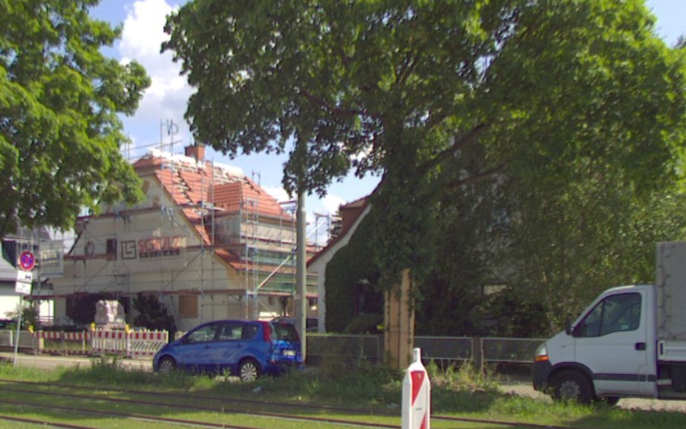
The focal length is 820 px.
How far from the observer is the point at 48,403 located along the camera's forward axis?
1420cm

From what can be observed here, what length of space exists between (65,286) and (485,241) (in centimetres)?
2620

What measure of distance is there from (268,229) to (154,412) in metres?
27.1

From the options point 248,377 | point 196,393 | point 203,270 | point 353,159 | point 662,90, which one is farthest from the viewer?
point 203,270

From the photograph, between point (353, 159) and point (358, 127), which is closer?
point (358, 127)

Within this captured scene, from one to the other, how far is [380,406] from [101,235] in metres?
30.5

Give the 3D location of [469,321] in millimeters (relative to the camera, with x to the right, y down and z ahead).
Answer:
(3780, 3216, 25821)

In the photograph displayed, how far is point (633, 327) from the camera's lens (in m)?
14.6

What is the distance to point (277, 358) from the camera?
1859cm

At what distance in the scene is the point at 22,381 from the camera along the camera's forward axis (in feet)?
64.1

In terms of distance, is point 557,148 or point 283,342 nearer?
point 557,148

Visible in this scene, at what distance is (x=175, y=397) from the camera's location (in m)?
15.6

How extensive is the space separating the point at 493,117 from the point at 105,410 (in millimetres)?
9186

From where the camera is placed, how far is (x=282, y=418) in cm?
1245

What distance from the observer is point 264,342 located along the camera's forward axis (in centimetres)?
1848

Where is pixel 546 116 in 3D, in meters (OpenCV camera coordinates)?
(3.46, -1.62, 15.28)

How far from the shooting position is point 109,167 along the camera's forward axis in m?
29.0

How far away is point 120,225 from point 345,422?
3133 cm

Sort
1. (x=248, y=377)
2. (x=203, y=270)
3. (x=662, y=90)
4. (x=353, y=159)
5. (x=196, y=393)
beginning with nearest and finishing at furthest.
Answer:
(x=662, y=90)
(x=196, y=393)
(x=248, y=377)
(x=353, y=159)
(x=203, y=270)

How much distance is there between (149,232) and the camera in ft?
130

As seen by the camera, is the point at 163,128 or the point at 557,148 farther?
the point at 163,128

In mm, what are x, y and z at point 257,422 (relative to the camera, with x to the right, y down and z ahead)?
(-1270, 3002, 11899)

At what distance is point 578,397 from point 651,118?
15.4 feet
